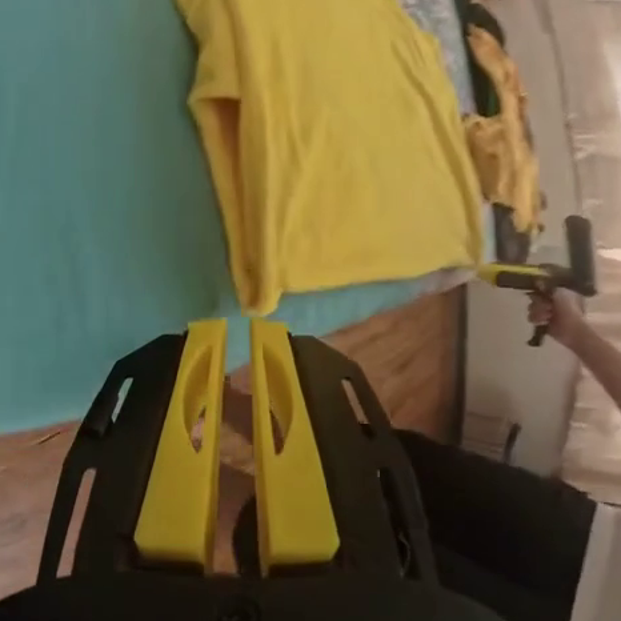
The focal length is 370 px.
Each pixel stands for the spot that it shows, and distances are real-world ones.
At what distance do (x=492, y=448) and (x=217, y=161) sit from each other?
2217 millimetres

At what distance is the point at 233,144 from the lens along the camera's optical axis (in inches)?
6.91

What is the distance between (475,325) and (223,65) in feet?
7.130

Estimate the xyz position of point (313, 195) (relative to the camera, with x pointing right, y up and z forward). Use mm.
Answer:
(3, 74, 237)

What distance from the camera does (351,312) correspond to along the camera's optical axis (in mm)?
293

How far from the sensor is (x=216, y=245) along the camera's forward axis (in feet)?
0.612

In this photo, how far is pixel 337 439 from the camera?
8.2 cm

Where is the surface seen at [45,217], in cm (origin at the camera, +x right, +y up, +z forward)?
(-10.3, 3.9, 12.2)

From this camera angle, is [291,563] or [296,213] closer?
[291,563]

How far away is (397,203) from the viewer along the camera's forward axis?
0.340 meters

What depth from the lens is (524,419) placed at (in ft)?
6.123

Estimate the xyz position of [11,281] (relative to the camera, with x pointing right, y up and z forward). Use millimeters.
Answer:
(-112, 13, 113)

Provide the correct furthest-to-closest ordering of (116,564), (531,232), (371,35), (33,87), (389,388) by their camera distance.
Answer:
(389,388) → (531,232) → (371,35) → (33,87) → (116,564)

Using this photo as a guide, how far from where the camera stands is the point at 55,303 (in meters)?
0.127

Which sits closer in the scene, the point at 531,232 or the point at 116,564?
the point at 116,564

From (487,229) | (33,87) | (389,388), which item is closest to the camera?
(33,87)

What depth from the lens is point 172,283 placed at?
0.169 m

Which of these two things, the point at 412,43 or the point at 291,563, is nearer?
the point at 291,563

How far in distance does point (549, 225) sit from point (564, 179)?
0.749 feet

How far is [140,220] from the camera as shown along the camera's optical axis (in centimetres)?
15.5

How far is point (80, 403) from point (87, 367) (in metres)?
0.016

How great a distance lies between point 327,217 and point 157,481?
0.695 ft

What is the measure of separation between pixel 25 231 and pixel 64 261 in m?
0.020
